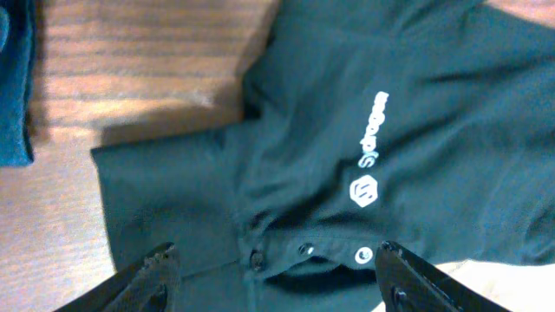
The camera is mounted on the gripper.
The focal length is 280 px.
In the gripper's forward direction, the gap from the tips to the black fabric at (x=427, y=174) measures 13.3 cm.
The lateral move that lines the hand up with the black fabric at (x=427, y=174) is 12.3 cm right.
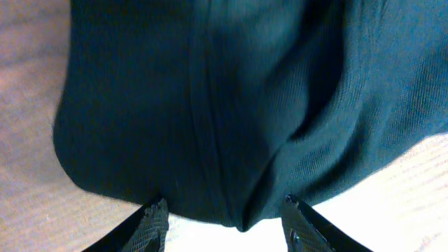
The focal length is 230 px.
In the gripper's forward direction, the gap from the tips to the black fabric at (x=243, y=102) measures 3.7 cm.
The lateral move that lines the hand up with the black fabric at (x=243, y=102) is 0.9 cm right.
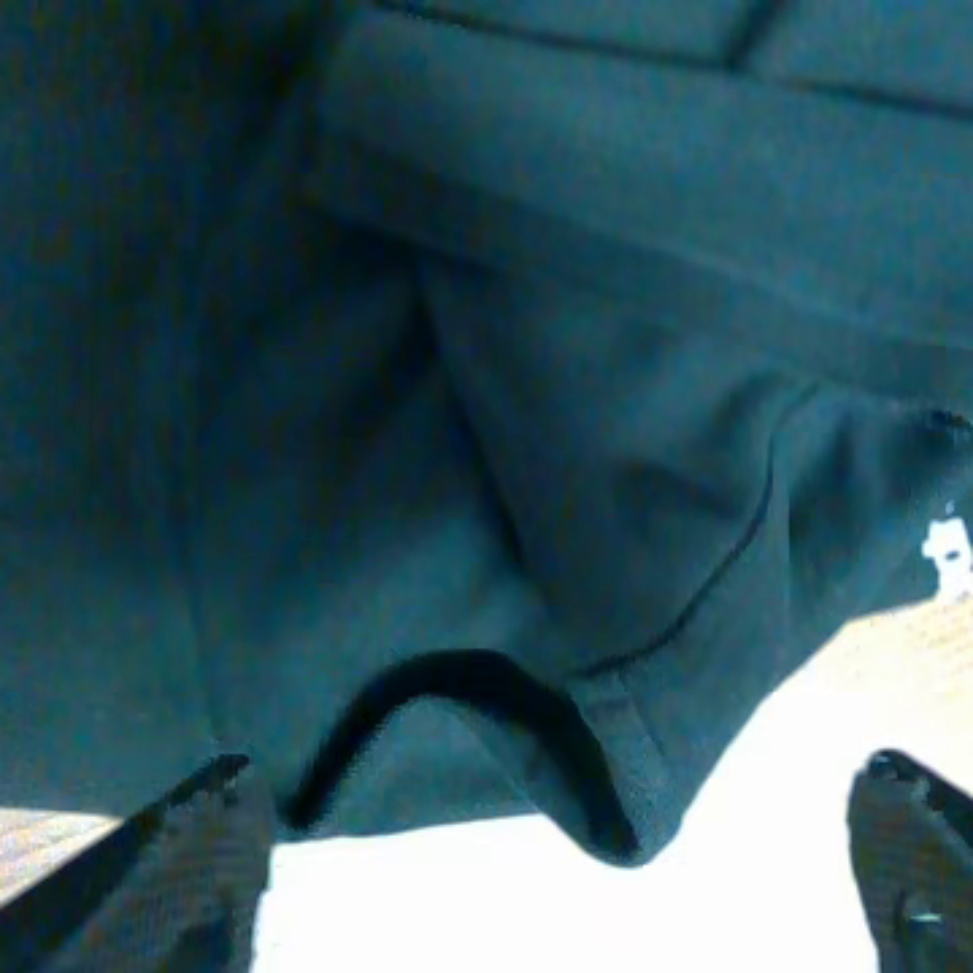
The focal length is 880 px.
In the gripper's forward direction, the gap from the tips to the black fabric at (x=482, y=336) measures 10.6 cm.
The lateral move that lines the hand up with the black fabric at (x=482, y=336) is 1.6 cm left.
